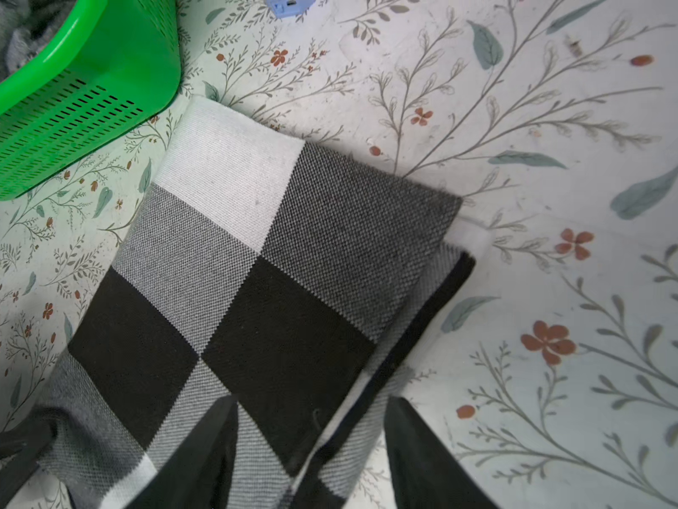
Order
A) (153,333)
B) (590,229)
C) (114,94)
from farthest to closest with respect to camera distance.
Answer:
(114,94) → (153,333) → (590,229)

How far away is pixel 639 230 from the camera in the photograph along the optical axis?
0.488 feet

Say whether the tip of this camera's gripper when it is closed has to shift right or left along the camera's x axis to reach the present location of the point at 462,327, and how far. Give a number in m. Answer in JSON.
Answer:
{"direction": "right", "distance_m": 0.074}

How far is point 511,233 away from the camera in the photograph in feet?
0.535

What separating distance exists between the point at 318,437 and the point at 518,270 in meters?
0.139

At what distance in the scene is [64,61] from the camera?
165 mm

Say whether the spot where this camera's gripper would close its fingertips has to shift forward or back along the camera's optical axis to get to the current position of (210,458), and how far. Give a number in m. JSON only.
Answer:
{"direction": "back", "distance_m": 0.025}

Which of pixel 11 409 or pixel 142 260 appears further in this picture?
pixel 11 409

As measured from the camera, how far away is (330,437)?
162 mm

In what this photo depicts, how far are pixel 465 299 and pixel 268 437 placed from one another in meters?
0.137

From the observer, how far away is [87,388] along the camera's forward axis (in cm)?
20.9

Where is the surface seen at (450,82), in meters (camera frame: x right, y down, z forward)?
(0.071, -0.103, 0.189)

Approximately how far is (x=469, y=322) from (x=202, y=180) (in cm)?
19.7

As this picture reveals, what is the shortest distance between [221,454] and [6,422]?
0.386m

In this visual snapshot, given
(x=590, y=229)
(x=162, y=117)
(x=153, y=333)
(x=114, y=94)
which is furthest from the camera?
(x=162, y=117)

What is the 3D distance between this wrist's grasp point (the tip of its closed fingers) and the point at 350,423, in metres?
0.078

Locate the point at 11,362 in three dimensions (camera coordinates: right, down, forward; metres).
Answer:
(-0.360, 0.111, 0.285)

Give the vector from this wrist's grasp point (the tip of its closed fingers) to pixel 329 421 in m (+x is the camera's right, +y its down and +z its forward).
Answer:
(0.001, 0.038, 0.067)

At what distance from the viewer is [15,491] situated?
0.611 feet

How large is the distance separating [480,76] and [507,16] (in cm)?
3.9

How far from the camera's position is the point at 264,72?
9.43 inches

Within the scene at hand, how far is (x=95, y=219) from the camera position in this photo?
0.918 ft

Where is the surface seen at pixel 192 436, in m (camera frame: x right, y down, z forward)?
(-0.039, 0.045, 0.072)

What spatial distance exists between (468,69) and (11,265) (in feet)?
1.692

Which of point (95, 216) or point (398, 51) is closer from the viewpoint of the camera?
point (398, 51)

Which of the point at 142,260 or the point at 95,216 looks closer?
the point at 142,260

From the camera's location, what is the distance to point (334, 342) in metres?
0.167
